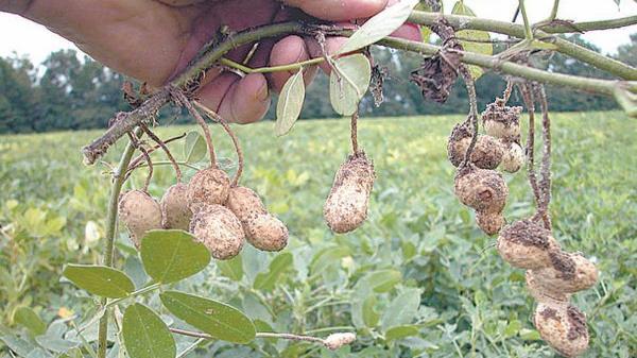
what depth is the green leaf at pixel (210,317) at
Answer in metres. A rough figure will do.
about 0.47 meters

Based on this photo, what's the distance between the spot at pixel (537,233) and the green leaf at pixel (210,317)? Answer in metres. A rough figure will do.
about 0.15 meters

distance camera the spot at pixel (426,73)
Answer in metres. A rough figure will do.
about 0.47 meters

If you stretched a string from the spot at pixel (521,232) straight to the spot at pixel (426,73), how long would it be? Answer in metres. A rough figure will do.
about 0.08 meters

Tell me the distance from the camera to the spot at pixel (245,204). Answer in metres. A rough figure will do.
about 0.50 meters

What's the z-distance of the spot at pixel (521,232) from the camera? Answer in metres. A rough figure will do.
about 0.44 meters

